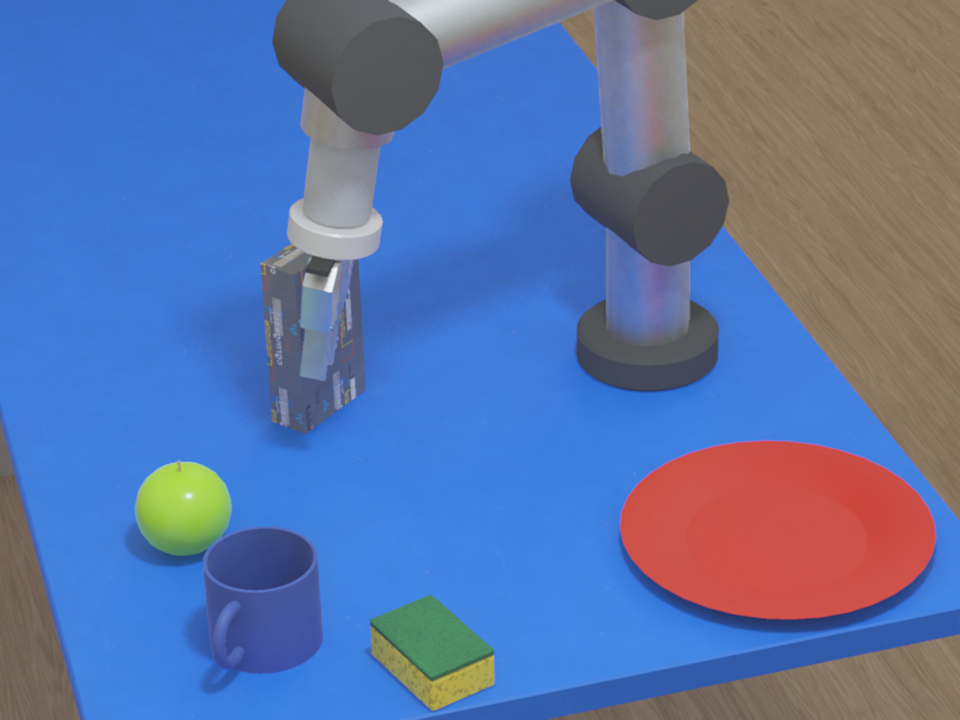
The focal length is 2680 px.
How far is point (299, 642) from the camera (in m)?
2.136
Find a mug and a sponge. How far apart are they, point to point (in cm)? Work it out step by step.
Mug: pixel (263, 616), depth ≈ 210.9 cm
Sponge: pixel (432, 652), depth ≈ 209.8 cm
Offset in the image plane ≈ 13.6 cm
Depth offset = 210.9 - 209.8 = 1.1 cm
Distance = √(offset in the image plane² + depth offset²) = √(13.6² + 1.1²) = 13.6 cm
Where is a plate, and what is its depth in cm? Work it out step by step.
Location: (777, 529)
Edge pixels: (621, 530), (934, 530)
Size in pixels = 934 - 621 = 313 px
True size ≈ 26.4 cm
Distance = focal length × true size / size in pixels = 2680 × 26.4 / 313 = 226.0 cm
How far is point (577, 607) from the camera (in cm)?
220.4
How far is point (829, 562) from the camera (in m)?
2.243
